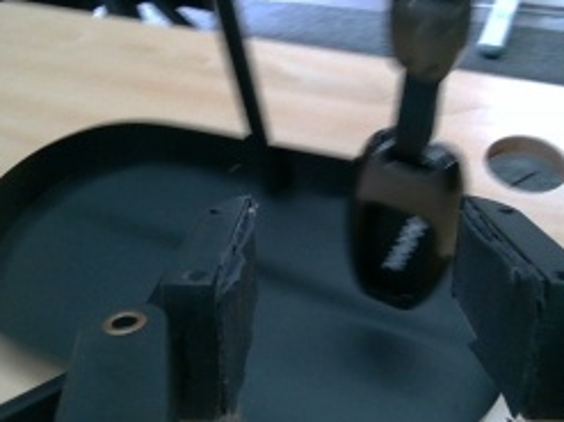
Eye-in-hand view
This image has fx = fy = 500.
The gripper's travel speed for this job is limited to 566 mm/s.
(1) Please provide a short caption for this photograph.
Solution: Dark glossy object suspended above a black tray
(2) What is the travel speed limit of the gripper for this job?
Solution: The gripper's travel speed is limited to 566 mm/s.
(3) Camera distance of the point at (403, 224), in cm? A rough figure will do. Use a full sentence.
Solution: From where the picture was taken, the point at (403, 224) is about 19 cm away.
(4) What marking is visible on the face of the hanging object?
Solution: A pale, blurred zigzag-like marking
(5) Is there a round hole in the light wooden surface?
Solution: Yes, there is.
